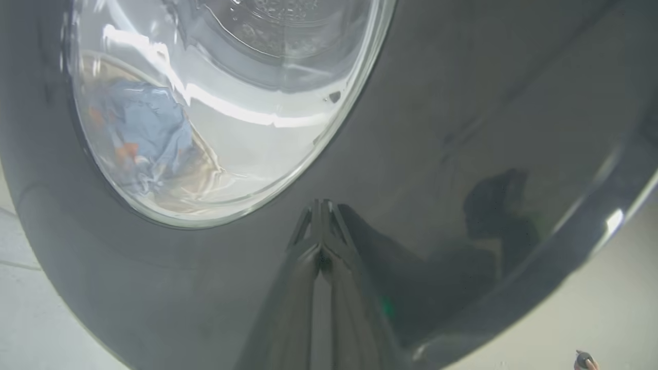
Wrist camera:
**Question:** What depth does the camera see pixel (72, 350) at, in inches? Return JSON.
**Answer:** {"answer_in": 16.5}

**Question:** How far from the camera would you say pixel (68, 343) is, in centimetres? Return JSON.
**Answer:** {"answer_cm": 42.1}

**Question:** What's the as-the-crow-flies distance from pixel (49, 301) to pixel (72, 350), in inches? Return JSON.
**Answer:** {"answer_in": 3.8}

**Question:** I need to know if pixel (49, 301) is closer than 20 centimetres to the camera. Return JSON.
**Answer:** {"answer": false}

